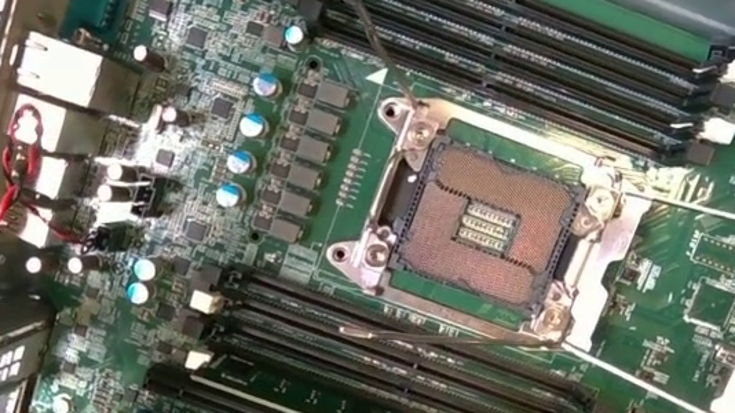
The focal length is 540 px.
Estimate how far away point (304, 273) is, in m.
0.205
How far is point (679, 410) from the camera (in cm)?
20.9
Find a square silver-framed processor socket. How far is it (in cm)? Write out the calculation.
Position in the image: (483, 225)
Opposite edges: (380, 187), (606, 270)
Apparent size = √((606 - 380)² + (270 - 187)²) = 241 px
Real size ≈ 8.6 cm
Distance from the camera = focal length · real size / apparent size = 540 · 8.6 / 241 = 19.3 cm
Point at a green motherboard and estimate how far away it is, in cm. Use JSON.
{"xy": [704, 314], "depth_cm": 20.5}
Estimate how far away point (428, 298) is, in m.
0.205
